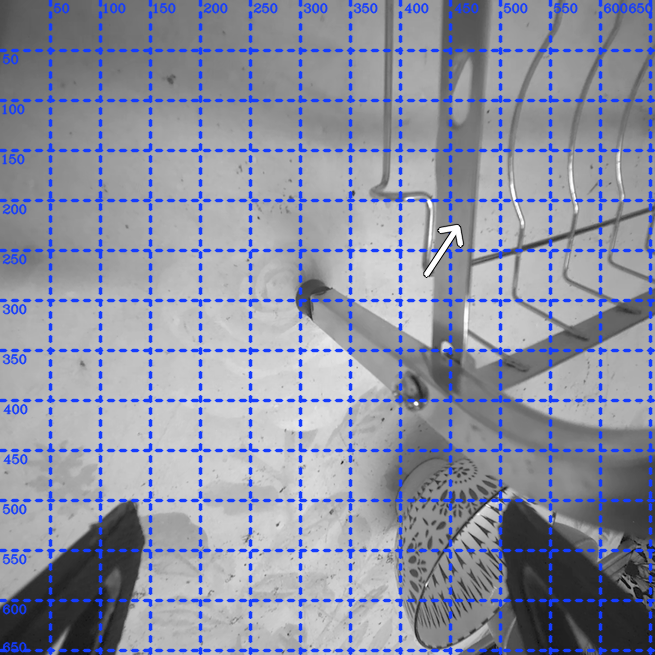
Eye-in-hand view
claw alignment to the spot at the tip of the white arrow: 3 centimeters right, 7 centimeters up
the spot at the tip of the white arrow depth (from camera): 9 centimeters
